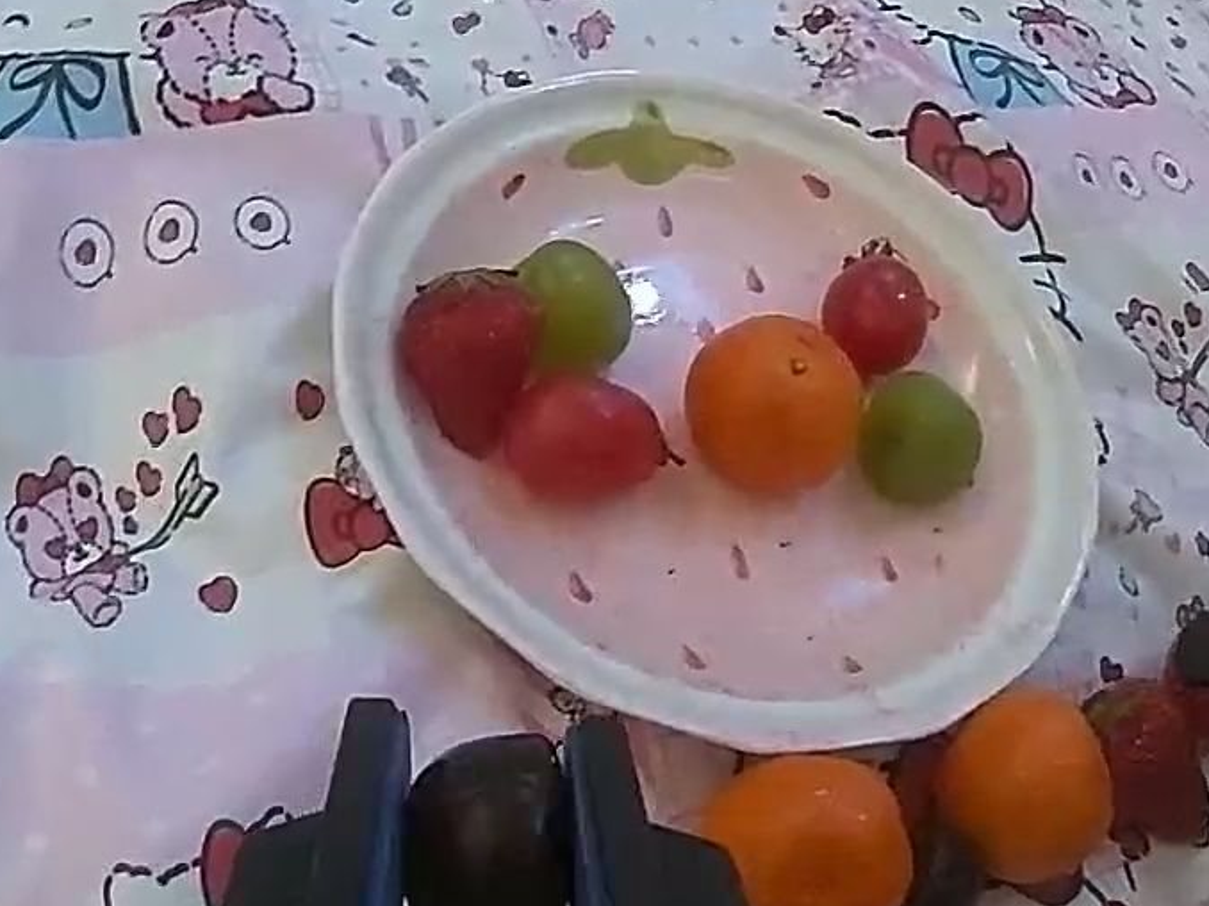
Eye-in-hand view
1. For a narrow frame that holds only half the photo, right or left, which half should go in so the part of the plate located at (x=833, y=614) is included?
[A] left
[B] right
[B] right
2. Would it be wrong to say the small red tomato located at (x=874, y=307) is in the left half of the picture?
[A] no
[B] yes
[B] yes
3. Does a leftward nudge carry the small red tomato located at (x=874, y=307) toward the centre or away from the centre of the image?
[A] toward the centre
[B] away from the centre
[A] toward the centre
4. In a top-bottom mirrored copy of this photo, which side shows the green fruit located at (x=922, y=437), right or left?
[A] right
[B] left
[A] right
